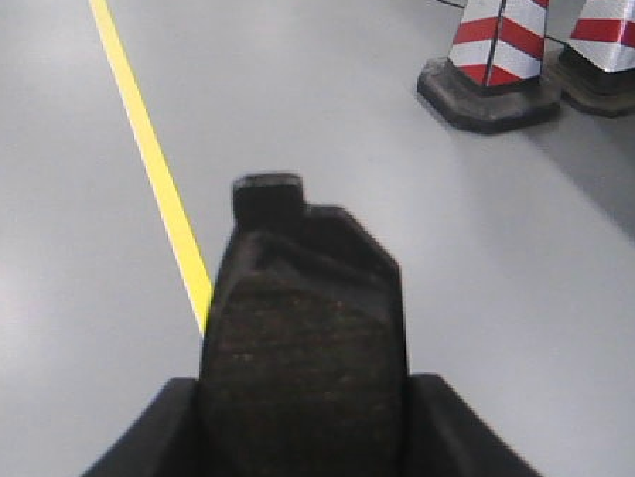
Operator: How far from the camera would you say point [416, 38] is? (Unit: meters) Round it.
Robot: 2.43 m
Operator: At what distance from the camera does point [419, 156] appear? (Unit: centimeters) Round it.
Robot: 192 cm
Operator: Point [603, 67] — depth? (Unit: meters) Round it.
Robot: 2.09 m
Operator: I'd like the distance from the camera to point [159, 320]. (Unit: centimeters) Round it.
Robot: 145 cm
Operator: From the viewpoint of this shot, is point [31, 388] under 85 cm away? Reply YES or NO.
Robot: NO
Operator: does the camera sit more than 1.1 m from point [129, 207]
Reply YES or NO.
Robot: YES
